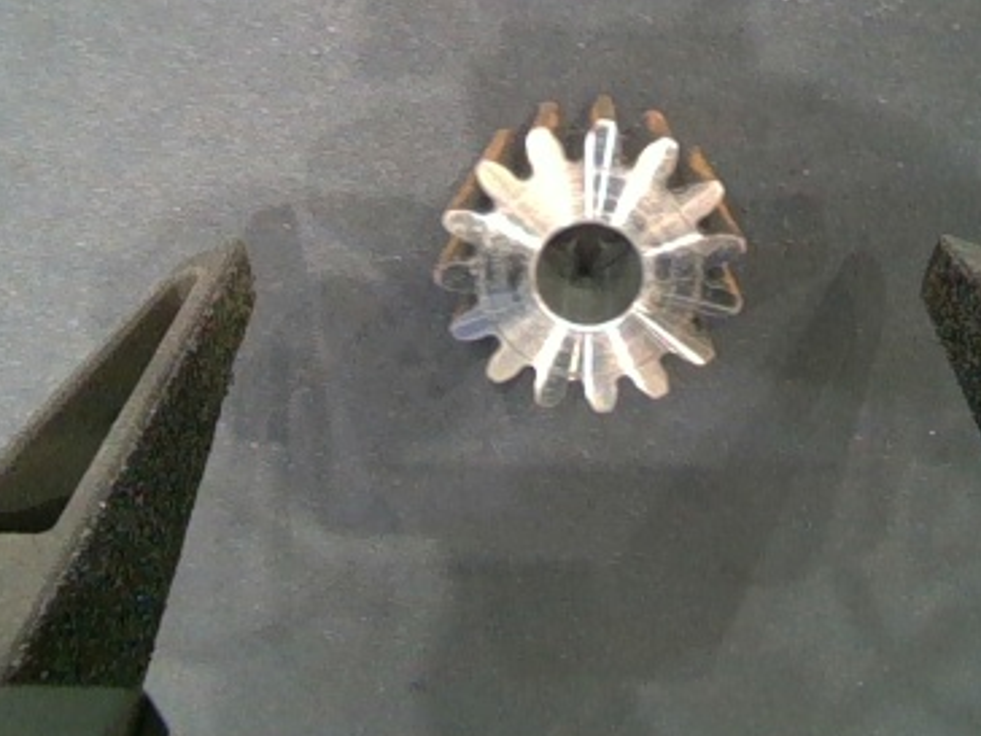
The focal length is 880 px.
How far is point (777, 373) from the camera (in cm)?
14.9
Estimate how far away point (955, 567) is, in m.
0.160
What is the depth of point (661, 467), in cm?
15.8
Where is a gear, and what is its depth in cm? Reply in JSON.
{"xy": [618, 281], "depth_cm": 12.4}
